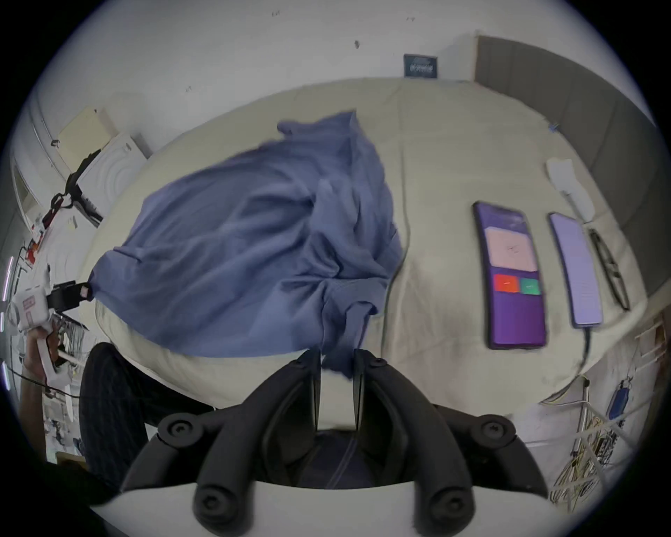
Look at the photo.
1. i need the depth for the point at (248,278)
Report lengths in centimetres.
19.5
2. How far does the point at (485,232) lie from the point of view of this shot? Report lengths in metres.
0.172
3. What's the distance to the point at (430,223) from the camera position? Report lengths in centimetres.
19.2
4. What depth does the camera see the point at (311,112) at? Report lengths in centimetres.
38.6
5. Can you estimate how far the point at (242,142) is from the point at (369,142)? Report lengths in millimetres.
312
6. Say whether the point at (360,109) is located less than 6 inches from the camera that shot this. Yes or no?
no
